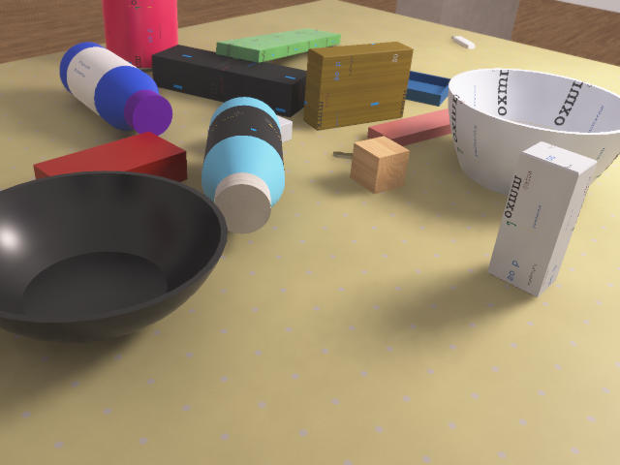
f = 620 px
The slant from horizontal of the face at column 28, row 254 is 43°.
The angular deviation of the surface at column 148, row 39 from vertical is 0°.
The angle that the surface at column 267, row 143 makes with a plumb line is 55°.
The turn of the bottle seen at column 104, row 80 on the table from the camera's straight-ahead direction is 42°.
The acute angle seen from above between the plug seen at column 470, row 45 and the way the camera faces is 21°.
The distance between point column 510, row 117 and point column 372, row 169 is 14.9cm.
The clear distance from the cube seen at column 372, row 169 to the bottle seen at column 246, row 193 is 4.7cm.
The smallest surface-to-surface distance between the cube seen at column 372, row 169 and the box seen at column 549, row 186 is 9.3cm.
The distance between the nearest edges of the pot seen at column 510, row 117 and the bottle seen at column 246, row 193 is 11.5cm.
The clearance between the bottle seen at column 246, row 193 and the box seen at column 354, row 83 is 6.9cm.
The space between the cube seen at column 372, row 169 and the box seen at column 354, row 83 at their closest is 7.5cm.
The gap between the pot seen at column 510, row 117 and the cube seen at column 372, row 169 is 3.9cm.
